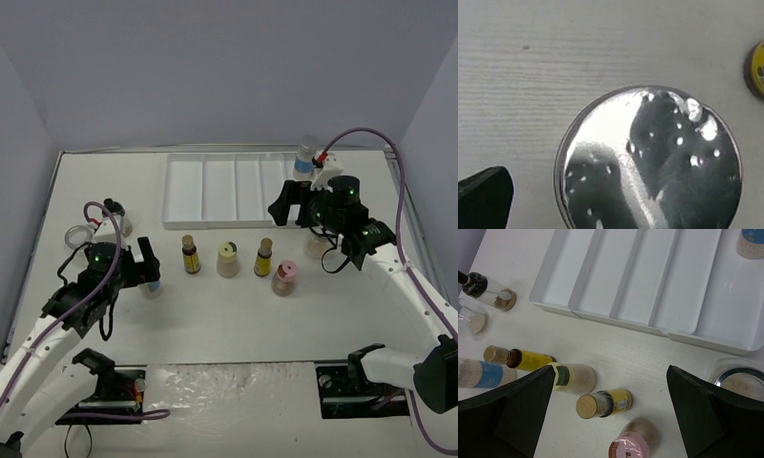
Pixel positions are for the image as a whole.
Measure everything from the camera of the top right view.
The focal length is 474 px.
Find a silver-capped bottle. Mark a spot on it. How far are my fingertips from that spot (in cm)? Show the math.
Where the fingertips would meet: pixel (650, 179), depth ≈ 14.9 cm
Silver-capped bottle: pixel (648, 178), depth ≈ 14.0 cm
Ahead = object depth − fingertip depth = 14.0 − 14.9 = -0.9 cm
Right of the fingertips ≈ 0.0 cm
Down from the fingertips ≈ -0.1 cm
Total distance = √(ahead² + right² + down²) = √((-0.9)² + 0.0² + (-0.1)²) = 0.9 cm
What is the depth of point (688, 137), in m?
0.143
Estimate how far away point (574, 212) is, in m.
0.134
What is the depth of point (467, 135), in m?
0.266
